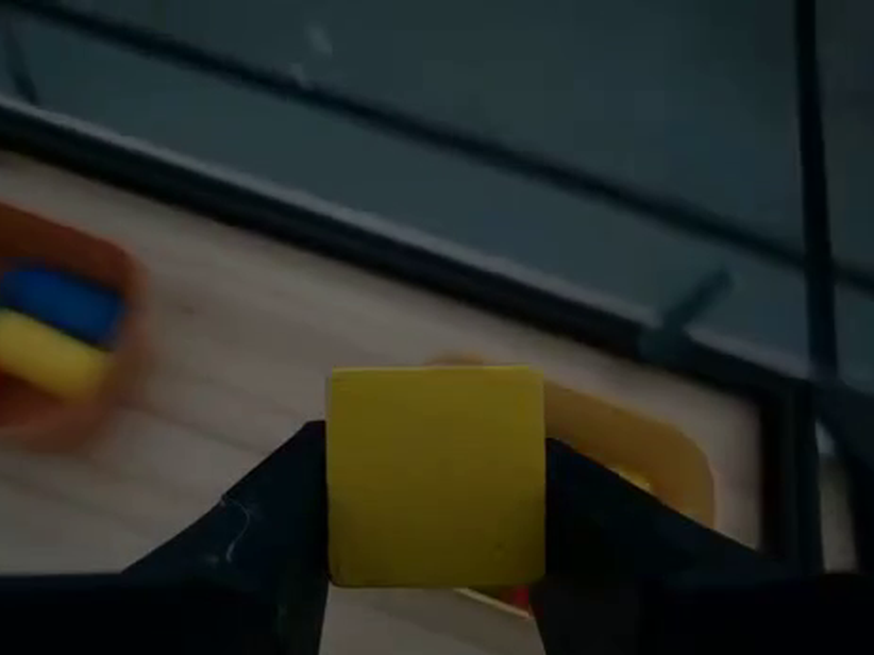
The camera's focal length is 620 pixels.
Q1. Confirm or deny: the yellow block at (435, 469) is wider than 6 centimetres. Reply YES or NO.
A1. NO

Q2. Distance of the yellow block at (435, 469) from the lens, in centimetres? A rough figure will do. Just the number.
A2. 8

